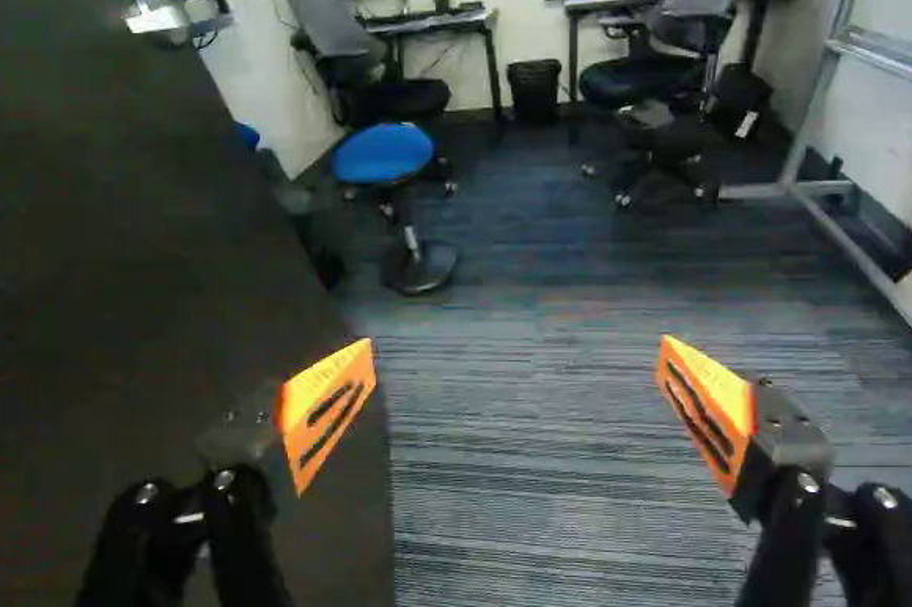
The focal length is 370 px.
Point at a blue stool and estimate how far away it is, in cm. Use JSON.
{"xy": [381, 156], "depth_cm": 113.6}
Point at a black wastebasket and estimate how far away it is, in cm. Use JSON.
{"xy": [532, 77], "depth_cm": 251.0}
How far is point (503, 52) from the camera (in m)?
2.65
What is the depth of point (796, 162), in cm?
154.3
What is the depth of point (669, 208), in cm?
174.5
